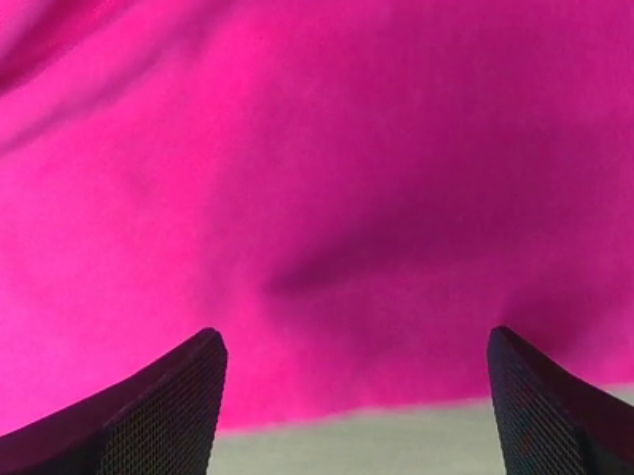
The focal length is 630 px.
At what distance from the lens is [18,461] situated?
0.255 ft

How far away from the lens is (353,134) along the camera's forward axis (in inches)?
5.49

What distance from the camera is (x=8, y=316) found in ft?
0.66

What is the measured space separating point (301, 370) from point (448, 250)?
6.0cm

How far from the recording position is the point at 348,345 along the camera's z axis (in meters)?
0.17

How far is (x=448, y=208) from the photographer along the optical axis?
0.468ft

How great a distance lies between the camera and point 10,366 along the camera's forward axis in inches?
8.37

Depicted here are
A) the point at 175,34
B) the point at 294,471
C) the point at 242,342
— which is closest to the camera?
the point at 175,34

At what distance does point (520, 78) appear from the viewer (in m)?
0.12

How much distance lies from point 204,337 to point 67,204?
5.8cm

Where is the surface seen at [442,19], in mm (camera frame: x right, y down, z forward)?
(25, -42, 122)

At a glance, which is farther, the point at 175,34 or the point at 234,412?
the point at 234,412

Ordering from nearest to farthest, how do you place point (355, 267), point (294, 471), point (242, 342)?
point (355, 267) → point (242, 342) → point (294, 471)

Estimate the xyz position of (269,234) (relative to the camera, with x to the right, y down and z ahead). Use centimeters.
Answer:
(-1.2, -0.1, 15.9)

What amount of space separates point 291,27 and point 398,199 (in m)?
0.04

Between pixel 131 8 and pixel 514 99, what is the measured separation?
8.2 cm

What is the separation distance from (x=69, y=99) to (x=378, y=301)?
89mm

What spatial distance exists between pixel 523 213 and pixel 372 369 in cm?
6.3

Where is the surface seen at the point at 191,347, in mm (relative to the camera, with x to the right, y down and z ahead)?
(-26, 23, 135)

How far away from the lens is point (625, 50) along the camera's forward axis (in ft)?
0.38

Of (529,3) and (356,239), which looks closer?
(529,3)

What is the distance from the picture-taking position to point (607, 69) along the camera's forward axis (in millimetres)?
118

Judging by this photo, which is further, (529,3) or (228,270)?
(228,270)
